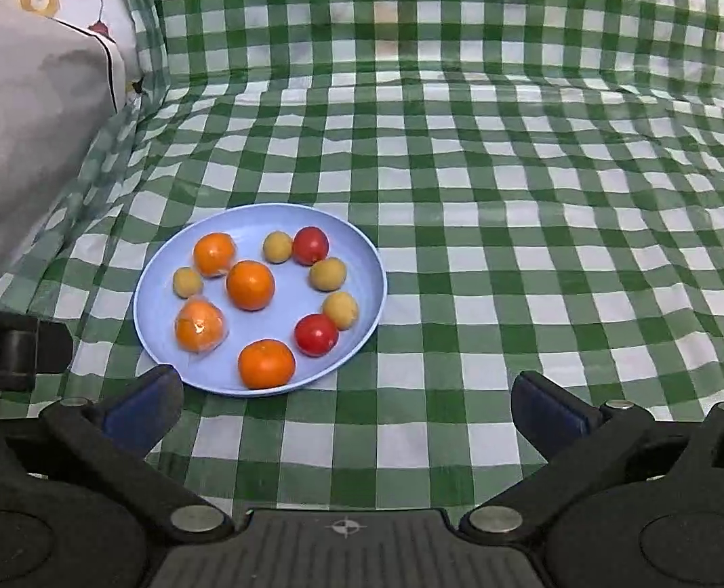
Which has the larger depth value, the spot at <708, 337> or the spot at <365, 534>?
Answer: The spot at <708, 337>.
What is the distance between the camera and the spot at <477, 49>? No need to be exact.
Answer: 64 centimeters.
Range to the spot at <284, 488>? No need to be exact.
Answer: 30 centimeters.
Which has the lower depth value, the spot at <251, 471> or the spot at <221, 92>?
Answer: The spot at <251, 471>.
